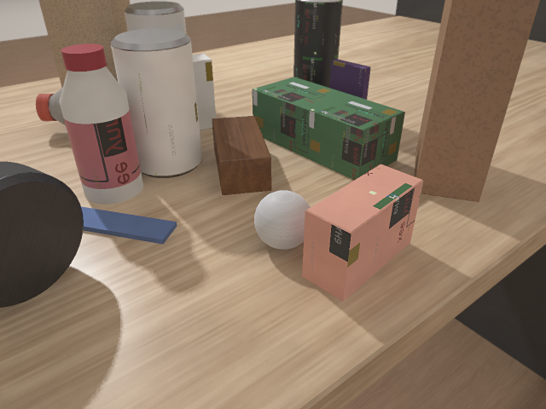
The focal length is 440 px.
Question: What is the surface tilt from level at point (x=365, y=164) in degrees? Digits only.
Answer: 90

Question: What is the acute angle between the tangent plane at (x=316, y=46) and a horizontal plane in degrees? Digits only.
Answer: 90

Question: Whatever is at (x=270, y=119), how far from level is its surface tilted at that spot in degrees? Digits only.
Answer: 90

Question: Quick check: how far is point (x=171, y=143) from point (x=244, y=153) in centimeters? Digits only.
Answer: 6.8

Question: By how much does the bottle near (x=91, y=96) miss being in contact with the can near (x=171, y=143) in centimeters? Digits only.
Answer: 0.4

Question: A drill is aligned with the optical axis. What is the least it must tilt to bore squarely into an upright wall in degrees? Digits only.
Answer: 33

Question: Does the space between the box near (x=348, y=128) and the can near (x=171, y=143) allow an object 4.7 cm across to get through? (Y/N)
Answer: Y.

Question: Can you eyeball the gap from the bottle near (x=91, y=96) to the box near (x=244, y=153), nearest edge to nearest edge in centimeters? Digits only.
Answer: 6.9

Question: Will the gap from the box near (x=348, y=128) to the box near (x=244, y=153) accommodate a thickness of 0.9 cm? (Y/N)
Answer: Y.

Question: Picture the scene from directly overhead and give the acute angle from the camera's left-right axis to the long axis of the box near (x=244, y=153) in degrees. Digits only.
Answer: 80

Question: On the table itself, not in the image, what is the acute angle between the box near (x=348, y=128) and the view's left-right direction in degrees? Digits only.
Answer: 47

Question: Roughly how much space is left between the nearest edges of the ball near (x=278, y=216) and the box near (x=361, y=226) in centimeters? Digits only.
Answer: 1.3

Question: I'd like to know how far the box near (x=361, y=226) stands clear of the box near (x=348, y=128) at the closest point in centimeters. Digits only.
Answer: 6.8

